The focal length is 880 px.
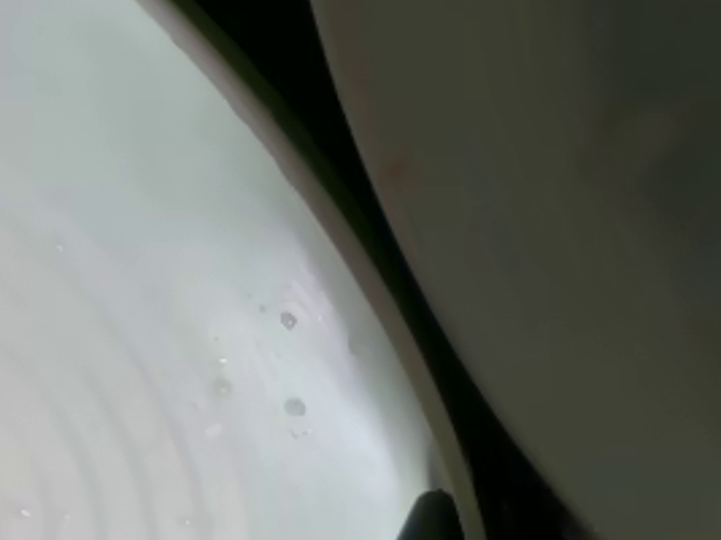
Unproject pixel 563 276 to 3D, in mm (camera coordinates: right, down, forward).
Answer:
(19, 1, 79)

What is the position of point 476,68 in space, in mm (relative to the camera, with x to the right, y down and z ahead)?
(10, -17, 75)

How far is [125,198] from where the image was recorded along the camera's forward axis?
92 mm

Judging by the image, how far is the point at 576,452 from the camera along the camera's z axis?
8.3 centimetres

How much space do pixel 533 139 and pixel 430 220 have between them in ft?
0.040

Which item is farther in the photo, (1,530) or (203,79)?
(1,530)

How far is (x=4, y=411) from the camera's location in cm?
11.1

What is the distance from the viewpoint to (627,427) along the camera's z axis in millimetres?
81

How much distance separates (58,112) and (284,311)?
30mm

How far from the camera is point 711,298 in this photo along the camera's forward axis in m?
0.077

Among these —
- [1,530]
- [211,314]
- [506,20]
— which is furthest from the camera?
[1,530]

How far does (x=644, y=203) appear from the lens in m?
0.075

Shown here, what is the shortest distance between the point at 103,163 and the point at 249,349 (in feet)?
0.079

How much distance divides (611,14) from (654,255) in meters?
0.022

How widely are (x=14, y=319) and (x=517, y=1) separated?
2.65 inches

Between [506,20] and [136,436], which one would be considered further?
[136,436]

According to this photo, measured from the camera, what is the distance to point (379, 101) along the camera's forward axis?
78 millimetres

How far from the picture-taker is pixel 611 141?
7.4 centimetres

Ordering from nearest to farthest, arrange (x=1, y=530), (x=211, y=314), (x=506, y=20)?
(x=506, y=20)
(x=211, y=314)
(x=1, y=530)

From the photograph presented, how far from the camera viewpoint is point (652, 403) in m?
0.080

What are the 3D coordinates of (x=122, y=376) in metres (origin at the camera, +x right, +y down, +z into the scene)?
(-0.026, 0.012, 0.103)
